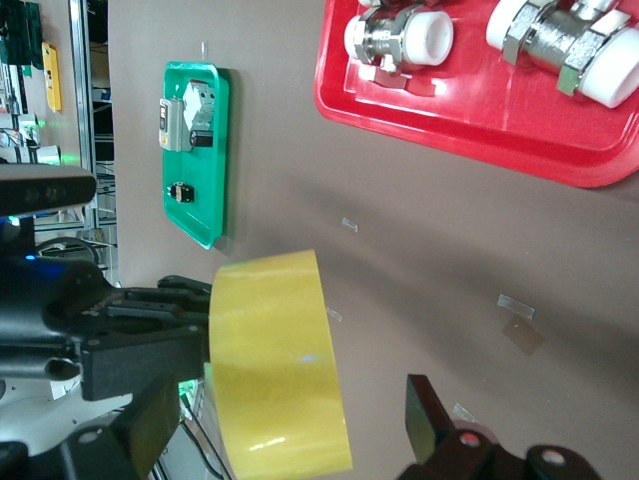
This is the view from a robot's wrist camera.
For point [268, 219] and point [465, 260], how much farther from the camera is the first (cm)? A rough figure will do. 26 cm
Compare the depth of the tape at [276, 350] and point [413, 407]. Which is farther? the tape at [276, 350]
Is point [500, 102] less than 15 cm from the camera? Return a boolean. false
How far is point [286, 364] from where the picture was taken (cm)? A rough figure will do. 19 cm
I want to know how far point [492, 455] is from the camera. Give it in cm. A rough figure will do. 10 cm
